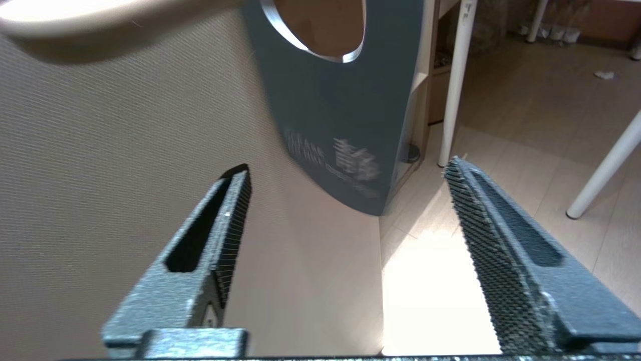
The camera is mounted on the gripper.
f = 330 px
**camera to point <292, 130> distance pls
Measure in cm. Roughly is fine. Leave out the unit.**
23

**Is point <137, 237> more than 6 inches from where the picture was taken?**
yes

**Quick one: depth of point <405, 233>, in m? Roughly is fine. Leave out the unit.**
1.19

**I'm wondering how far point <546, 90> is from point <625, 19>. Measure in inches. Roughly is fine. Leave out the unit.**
21

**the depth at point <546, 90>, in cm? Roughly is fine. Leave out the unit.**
153

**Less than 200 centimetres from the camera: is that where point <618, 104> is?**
yes

